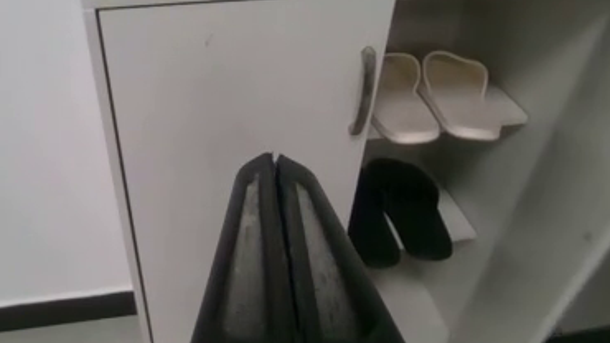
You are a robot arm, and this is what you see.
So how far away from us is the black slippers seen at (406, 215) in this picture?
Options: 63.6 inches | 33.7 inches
33.7 inches
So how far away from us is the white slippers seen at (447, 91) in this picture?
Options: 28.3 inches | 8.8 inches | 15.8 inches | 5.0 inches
28.3 inches
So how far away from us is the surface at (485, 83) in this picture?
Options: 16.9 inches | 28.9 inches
28.9 inches
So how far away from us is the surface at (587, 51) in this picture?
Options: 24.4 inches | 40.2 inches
24.4 inches
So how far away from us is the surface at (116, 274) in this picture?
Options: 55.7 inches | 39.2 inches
39.2 inches
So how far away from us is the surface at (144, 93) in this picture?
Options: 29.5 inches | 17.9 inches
17.9 inches
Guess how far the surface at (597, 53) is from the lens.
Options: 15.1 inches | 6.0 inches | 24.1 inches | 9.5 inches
24.1 inches
